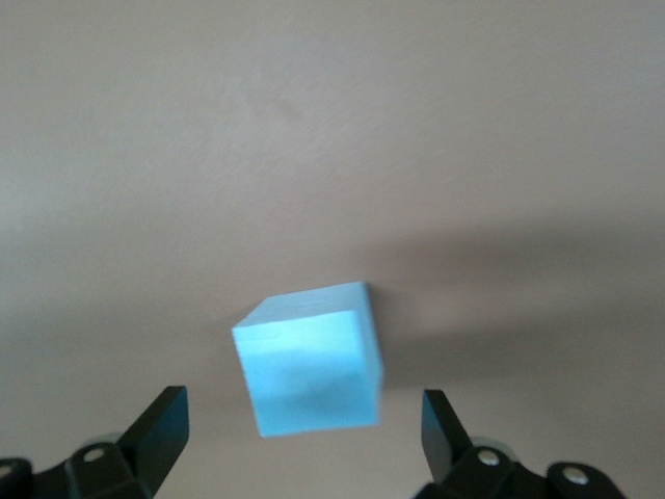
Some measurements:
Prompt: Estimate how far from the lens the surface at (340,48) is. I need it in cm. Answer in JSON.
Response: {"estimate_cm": 22.4}

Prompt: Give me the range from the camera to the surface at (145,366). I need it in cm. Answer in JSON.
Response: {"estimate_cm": 27.1}

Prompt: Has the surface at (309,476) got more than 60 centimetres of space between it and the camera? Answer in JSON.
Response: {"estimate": false}

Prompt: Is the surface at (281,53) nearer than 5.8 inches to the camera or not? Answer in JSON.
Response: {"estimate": false}

